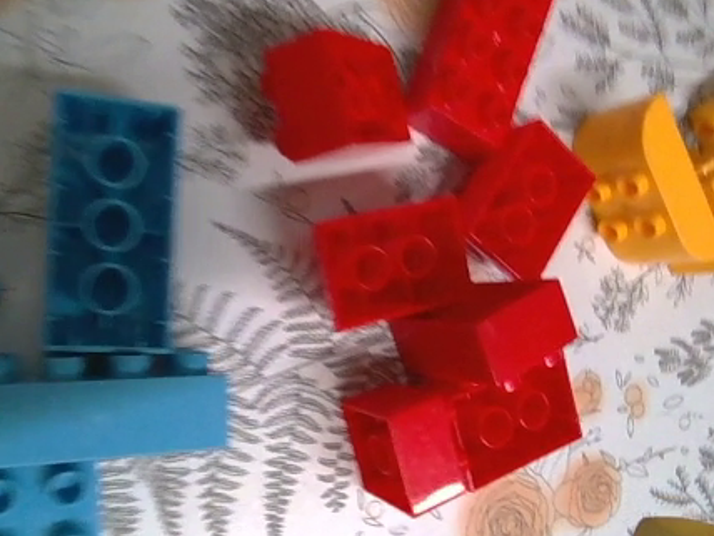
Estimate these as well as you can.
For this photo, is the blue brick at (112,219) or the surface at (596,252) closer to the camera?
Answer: The blue brick at (112,219)
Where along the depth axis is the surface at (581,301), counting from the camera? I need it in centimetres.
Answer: About 25.7 cm
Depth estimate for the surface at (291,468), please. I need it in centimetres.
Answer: About 20.1 cm
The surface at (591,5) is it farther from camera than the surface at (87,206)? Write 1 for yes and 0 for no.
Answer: 1
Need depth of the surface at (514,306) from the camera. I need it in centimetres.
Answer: About 18.3 cm
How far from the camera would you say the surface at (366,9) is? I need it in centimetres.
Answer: About 22.0 cm
